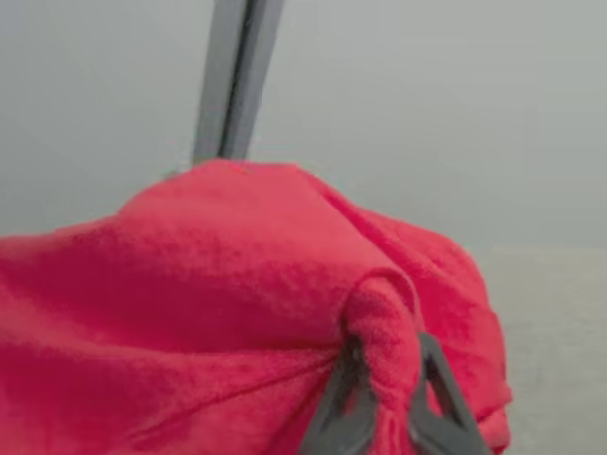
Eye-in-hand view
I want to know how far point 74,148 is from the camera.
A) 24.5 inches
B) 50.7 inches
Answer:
A
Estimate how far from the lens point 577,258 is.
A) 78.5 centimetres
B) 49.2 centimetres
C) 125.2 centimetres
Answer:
B
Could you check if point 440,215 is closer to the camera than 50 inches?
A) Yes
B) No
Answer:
A
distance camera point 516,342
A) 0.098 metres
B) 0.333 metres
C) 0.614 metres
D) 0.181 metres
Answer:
B
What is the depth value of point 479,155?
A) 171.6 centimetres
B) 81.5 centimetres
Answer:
B
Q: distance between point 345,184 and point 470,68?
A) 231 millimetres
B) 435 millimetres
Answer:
A
